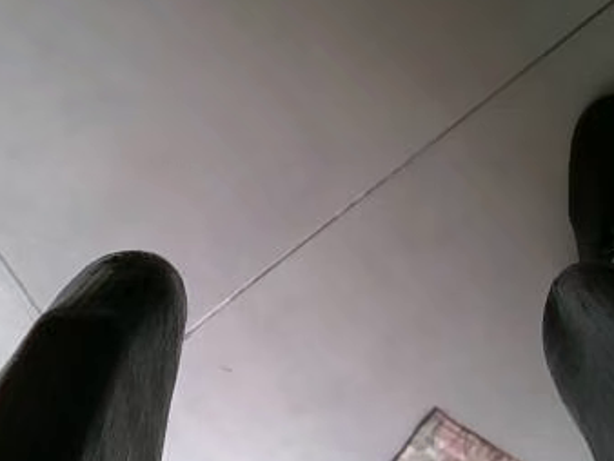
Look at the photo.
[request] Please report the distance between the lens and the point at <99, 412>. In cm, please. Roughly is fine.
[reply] 6
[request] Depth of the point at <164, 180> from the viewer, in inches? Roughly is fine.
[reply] 27
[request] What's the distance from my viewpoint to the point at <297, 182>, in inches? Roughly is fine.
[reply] 25
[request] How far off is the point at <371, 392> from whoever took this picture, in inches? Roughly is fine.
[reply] 26
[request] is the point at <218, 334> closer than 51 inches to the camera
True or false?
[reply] true
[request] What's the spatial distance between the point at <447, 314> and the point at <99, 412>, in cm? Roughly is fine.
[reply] 59
